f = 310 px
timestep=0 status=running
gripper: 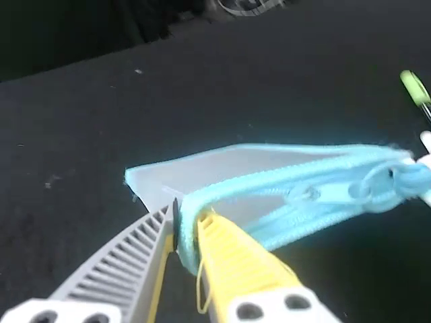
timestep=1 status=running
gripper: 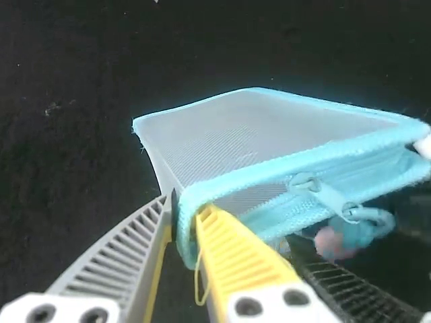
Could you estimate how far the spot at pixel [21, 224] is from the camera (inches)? around 11.9 in
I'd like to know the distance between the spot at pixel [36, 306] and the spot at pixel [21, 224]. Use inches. around 10.8 in
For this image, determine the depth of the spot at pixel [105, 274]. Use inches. around 3.5 in
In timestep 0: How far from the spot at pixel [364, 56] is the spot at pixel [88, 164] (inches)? around 15.3 in
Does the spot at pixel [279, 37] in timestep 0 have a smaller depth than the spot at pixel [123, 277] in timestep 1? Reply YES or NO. NO
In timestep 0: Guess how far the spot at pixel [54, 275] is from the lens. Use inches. around 12.3 in
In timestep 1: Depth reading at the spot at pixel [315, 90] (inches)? around 13.5 in
